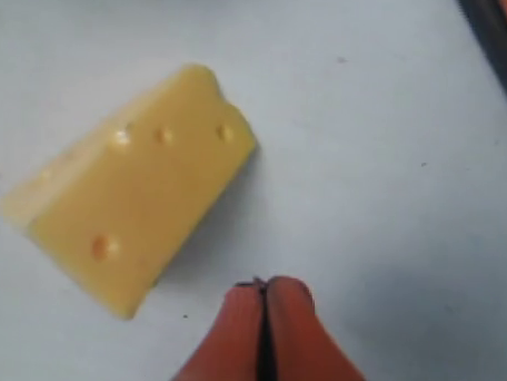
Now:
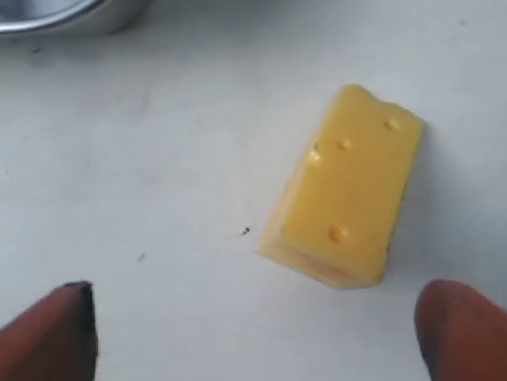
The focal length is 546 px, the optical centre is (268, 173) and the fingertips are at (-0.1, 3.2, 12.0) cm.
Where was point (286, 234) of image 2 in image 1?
[35, 229]
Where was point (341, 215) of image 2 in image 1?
[120, 223]
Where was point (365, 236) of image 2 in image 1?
[134, 260]
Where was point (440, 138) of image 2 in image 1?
[265, 167]
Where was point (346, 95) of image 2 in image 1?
[191, 76]
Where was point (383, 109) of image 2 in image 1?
[223, 111]
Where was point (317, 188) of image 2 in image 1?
[106, 179]
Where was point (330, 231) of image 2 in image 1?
[96, 241]
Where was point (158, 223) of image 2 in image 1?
out of view
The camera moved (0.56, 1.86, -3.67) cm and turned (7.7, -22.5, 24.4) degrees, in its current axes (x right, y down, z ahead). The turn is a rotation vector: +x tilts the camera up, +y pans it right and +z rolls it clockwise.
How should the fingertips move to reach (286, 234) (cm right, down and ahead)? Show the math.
Same point in image 1: (35, 229)
Lens distortion: small
Corrected for the turn = (35, 229) rotated by (-7.7, 22.5, -24.4) degrees = (309, 341)
Shift in y = 341 - 234 = 107 px
Pixels from centre = 341 - 173 = 168 px
Depth = (focal length * move down - pixels from centre * move ahead) / shift = (546 * 1.86 - 168 * (-3.67)) / 107 = (1015.56 - (-616.56)) / 107 = 1632.12 / 107 = 15.3 cm
Right of the camera = (x - centre x) * depth / focal length = (286 - 268) * 15.3 / 546 = 0.5 cm
Down from the camera = (y - centre y) * depth / focal length = (234 - 173) * 15.3 / 546 = 1.7 cm
From the fingertips = (right, down, depth) - fingertips = (0.5, 1.7, 15.3) - (-0.1, 3.2, 12.0) = (0.6, -1.5, 3.3) cm
Between the fingers? no
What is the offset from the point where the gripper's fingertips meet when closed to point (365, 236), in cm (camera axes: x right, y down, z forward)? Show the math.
Same point in image 1: (134, 260)
Lens distortion: small
Corrected for the turn = (134, 260) rotated by (-7.7, 22.5, -24.4) degrees = (410, 339)
Shift in y = 339 - 236 = 103 px
Pixels from centre = 339 - 173 = 166 px
Depth = (focal length * move down - pixels from centre * move ahead) / shift = (546 * 1.86 - 166 * (-3.67)) / 103 = (1015.56 - (-609.22)) / 103 = 1624.78 / 103 = 15.8 cm
Right of the camera = (x - centre x) * depth / focal length = (365 - 268) * 15.8 / 546 = 2.8 cm
Down from the camera = (y - centre y) * depth / focal length = (236 - 173) * 15.8 / 546 = 1.8 cm
From the fingertips = (right, down, depth) - fingertips = (2.8, 1.8, 15.8) - (-0.1, 3.2, 12.0) = (2.9, -1.4, 3.8) cm
Between the fingers? no
